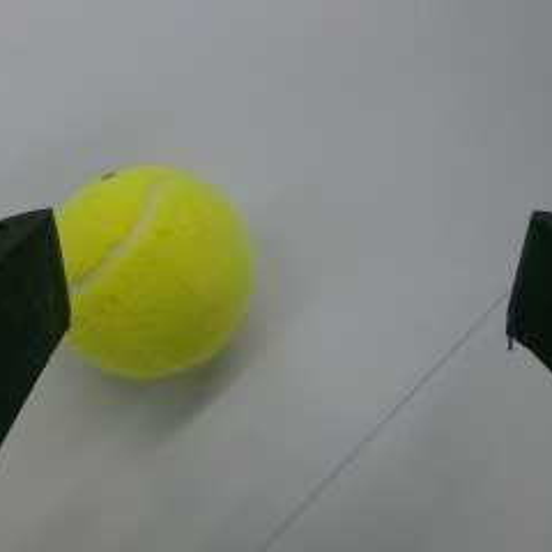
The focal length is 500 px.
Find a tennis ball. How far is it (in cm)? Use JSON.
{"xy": [150, 231], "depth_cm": 13.2}
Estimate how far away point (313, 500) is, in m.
0.17
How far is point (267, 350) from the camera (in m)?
0.19
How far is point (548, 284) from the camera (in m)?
0.09
